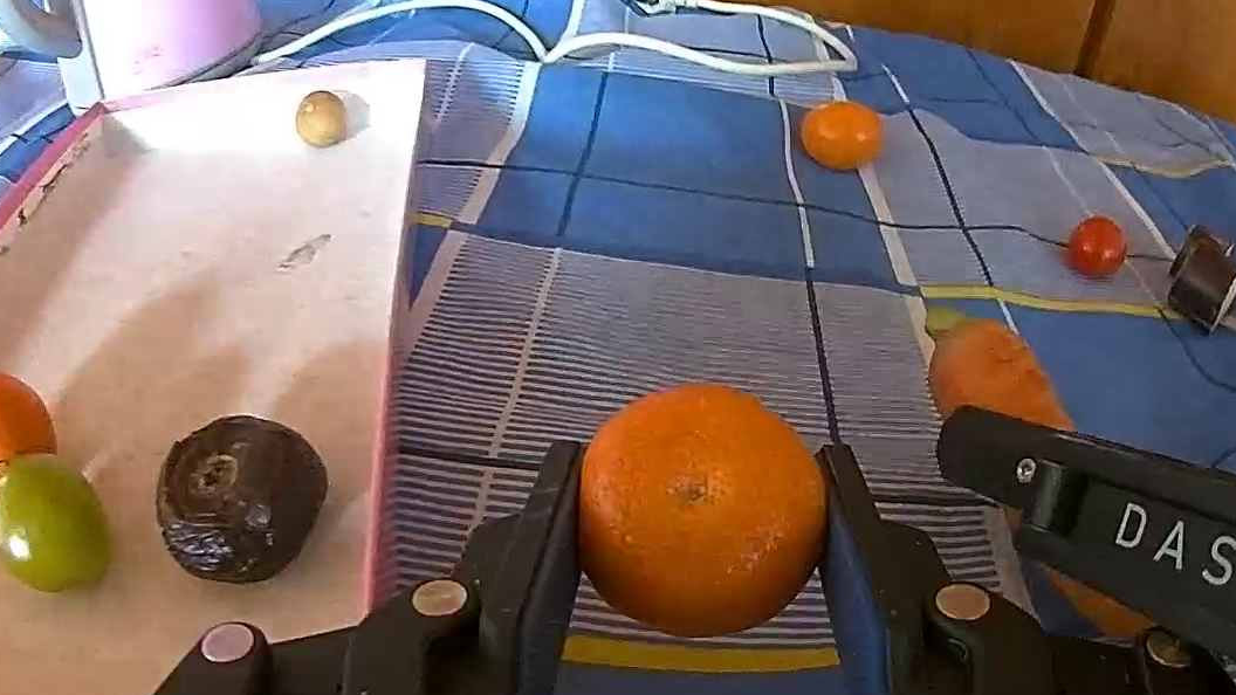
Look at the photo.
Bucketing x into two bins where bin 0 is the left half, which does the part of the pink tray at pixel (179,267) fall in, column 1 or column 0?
Column 0

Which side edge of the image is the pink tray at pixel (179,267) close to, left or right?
Left

